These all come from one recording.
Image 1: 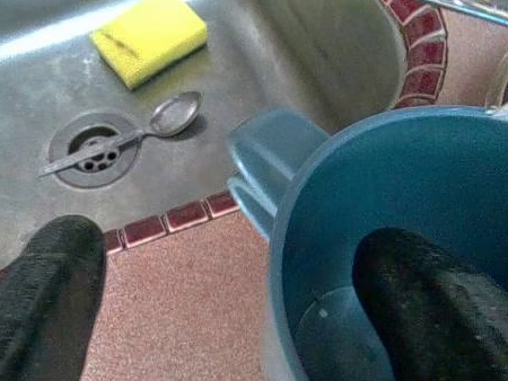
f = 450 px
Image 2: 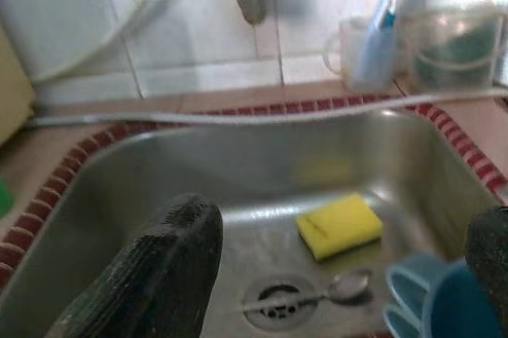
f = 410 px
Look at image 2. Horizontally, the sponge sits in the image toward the right.
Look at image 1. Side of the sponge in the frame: left.
